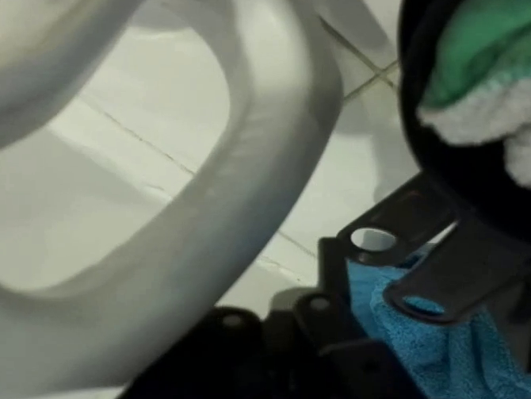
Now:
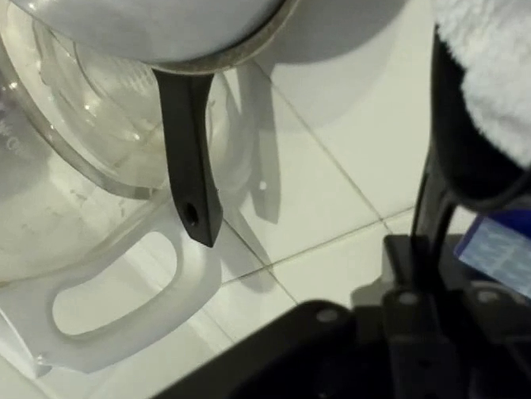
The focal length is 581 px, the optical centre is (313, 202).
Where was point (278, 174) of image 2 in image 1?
out of view
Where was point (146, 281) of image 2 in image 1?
[144, 196]
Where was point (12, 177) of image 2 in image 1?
out of view
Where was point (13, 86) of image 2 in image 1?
out of view
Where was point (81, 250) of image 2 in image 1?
[22, 60]
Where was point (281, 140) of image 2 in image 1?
out of view
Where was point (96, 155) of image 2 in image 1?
out of view
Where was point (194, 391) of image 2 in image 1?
on the gripper
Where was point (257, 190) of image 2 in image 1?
out of view
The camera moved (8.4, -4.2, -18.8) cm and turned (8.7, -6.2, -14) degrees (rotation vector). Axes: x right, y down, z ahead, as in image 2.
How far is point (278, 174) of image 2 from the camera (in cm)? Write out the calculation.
Same point in image 1: out of view, so can't triangulate
Depth by eye ≈ 32.4 cm
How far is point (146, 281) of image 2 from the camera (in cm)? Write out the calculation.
Same point in image 1: (144, 196)
Lens distortion: small
Without the rotation = (144, 196) rotated by (-8.7, 6.2, 14) degrees = (205, 250)
Parallax in x = 205 - 146 = 59 px
Pixels from centre = 205 - 313 = -108 px
Depth = (focal length × move right - pixels from centre × move ahead) / parallax = (581 × 8.4 - (-108) × (-18.8)) / 59 = (4880.4 - 2030.4) / 59 = 2850 / 59 = 48.3 cm
